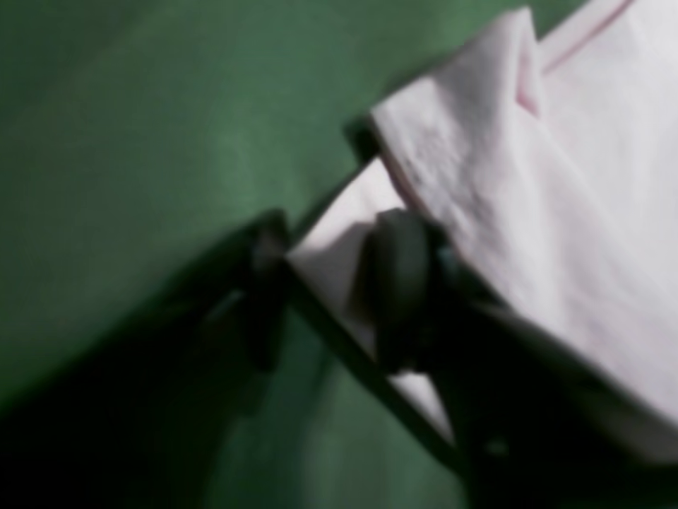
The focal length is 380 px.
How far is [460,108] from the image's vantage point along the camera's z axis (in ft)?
0.411

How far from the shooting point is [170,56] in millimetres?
109

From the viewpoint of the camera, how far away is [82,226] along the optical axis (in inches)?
3.97

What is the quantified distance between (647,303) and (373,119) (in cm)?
12.5

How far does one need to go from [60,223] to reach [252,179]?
0.051m

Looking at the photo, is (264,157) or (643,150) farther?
(643,150)

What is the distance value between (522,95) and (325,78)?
7.0 centimetres

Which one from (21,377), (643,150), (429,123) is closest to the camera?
(21,377)

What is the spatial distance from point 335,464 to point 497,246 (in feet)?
0.280

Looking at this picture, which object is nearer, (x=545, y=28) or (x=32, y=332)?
(x=32, y=332)

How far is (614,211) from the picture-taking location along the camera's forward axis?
14.9 cm

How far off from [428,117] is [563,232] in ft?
0.211

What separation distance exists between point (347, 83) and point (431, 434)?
0.117 metres

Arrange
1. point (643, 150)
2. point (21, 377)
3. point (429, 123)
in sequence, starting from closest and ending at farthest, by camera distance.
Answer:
point (21, 377) < point (429, 123) < point (643, 150)

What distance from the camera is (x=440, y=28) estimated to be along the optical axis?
13.4 centimetres

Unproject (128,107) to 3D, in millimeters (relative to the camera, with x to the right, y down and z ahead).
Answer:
(-58, -40, 105)

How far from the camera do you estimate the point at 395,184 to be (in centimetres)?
12.1

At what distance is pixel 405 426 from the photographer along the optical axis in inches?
4.85

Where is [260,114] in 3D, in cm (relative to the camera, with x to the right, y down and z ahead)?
(-2.3, -4.2, 11.5)

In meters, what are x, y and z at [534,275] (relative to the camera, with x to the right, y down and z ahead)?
(0.066, 0.007, 0.129)

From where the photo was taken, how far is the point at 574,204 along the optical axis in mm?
138

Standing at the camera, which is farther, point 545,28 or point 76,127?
point 545,28

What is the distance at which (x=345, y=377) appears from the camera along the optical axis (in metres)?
0.118
